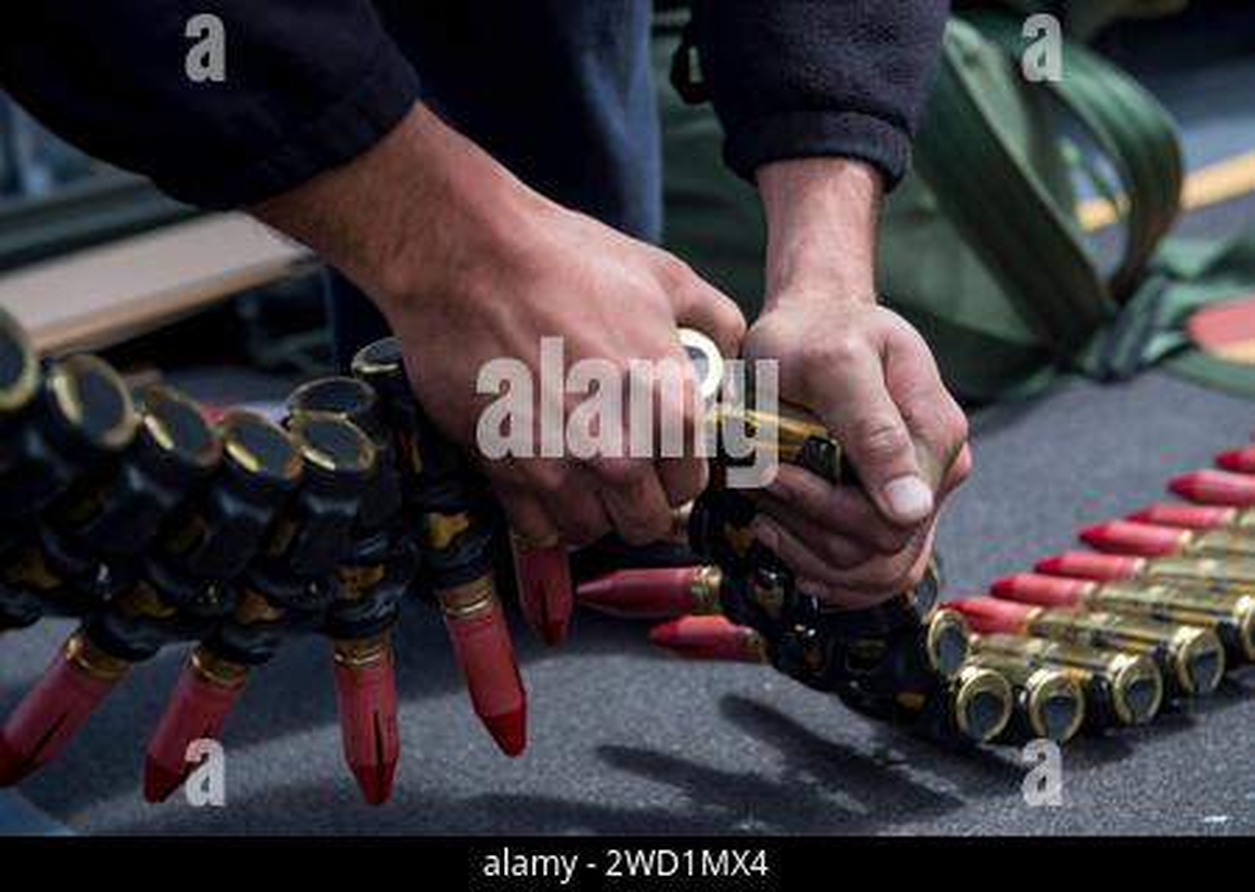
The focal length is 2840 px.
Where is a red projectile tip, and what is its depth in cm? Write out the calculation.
Location: (492, 675)
Edges: (472, 617), (517, 754)
Size in pixels = √((517 − 472)² + (754 − 617)²) = 144 px
Actual size ≈ 6.0 cm
Distance from the camera = focal length × actual size / size in pixels = 2840 × 6.0 / 144 = 118.3 cm
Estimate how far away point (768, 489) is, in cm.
119.2
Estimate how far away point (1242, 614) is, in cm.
136.4
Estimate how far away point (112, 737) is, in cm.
144.4
